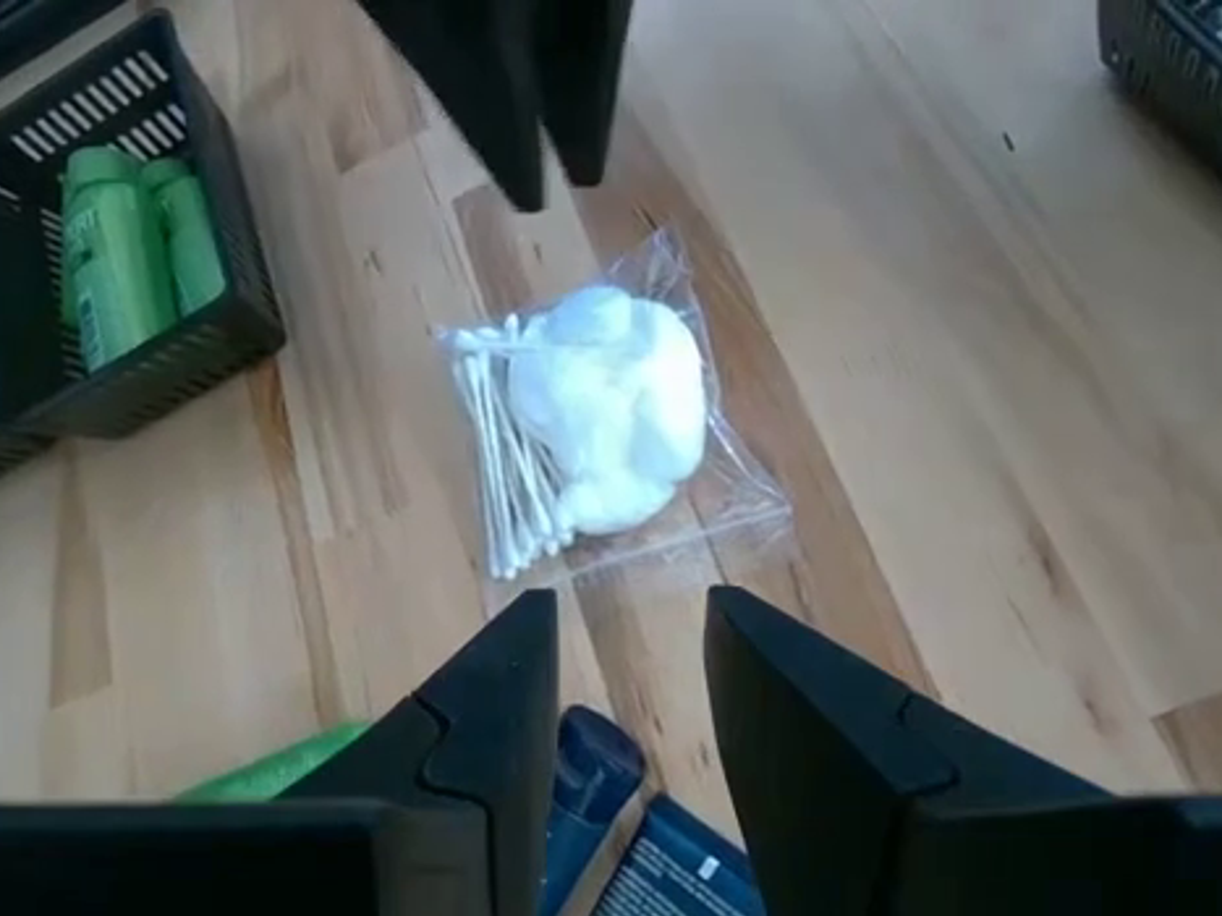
### Does the green bottle seen at [119, 299] measure wider than 6 cm across? (Y/N)
N

### The green bottle seen at [119, 299] — depth? Answer in a sentence.
The camera's distance to the green bottle seen at [119, 299] comes out to 31.3 cm.

